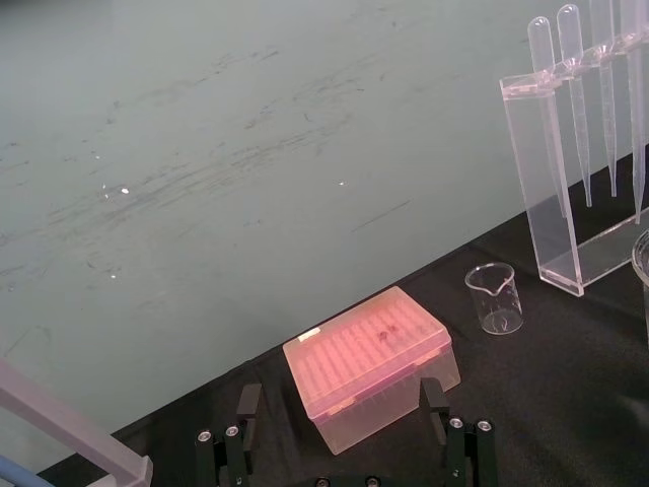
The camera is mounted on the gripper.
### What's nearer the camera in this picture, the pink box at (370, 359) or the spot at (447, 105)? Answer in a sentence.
Comparing the pink box at (370, 359) and the spot at (447, 105), the smaller distance from the camera belongs to the pink box at (370, 359).

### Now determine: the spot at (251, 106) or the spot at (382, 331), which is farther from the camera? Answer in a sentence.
Of the spot at (251, 106) and the spot at (382, 331), the camera is farther from the spot at (251, 106).

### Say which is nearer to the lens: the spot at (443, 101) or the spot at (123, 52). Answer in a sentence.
Of the spot at (123, 52) and the spot at (443, 101), the one nearer the lens is the spot at (123, 52).

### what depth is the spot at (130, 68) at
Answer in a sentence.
The estimated depth of the spot at (130, 68) from the camera is 52.8 cm.

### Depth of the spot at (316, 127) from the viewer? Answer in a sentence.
The spot at (316, 127) sits 62.4 cm from the camera.

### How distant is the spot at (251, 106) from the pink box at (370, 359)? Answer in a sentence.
The vector from the pink box at (370, 359) to the spot at (251, 106) has a length of 43.4 cm.

